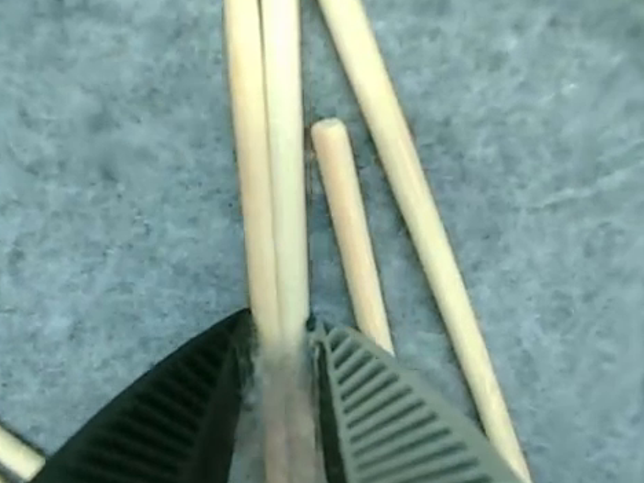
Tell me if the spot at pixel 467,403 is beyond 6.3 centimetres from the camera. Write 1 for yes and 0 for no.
1
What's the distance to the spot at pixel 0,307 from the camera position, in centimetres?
I'd say 12.2 centimetres.
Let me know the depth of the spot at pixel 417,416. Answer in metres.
It's 0.098 metres away.
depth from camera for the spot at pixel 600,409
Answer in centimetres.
13.5 centimetres, roughly.
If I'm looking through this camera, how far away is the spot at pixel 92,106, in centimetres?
Close to 10.4 centimetres.
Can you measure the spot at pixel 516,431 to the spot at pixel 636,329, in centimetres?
It's about 3.3 centimetres.
